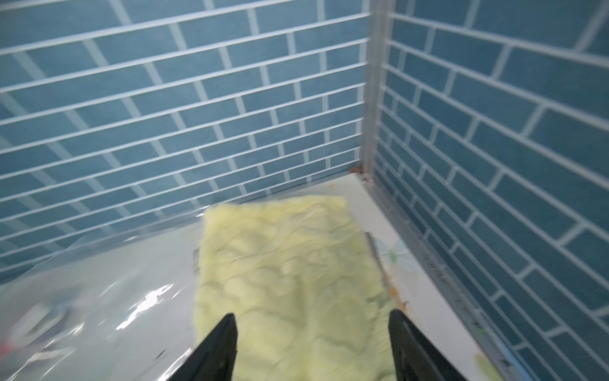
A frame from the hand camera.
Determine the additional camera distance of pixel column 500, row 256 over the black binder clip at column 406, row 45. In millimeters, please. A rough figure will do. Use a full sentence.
This photo doesn't show any black binder clip.

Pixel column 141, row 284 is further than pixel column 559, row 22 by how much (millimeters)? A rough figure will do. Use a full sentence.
Subtracting the depth of pixel column 559, row 22 from that of pixel column 141, row 284 gives 259 millimeters.

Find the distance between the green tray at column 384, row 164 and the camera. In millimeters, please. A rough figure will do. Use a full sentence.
No green tray in view, so I can't say.

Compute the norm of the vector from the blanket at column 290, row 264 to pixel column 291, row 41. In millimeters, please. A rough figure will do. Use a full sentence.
The distance of the blanket at column 290, row 264 from pixel column 291, row 41 is about 381 millimeters.

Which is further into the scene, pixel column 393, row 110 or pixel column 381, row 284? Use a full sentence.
Comparing pixel column 381, row 284 and pixel column 393, row 110, the more distant object is pixel column 393, row 110.

